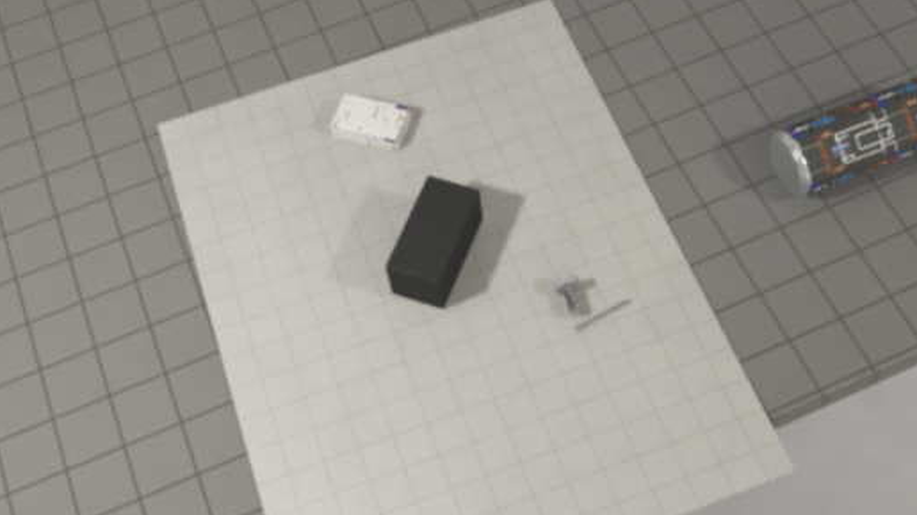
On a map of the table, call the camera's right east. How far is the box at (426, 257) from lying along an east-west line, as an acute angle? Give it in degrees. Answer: about 69°
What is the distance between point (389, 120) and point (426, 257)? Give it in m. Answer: about 0.144 metres
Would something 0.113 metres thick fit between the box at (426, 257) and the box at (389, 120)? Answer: nope
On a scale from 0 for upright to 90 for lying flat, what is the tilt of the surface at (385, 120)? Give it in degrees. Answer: about 90°
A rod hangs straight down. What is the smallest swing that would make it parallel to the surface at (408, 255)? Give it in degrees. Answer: about 90°
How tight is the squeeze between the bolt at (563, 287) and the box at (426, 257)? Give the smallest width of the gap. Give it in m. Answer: about 0.070 metres
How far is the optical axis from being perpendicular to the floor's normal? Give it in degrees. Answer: about 61°
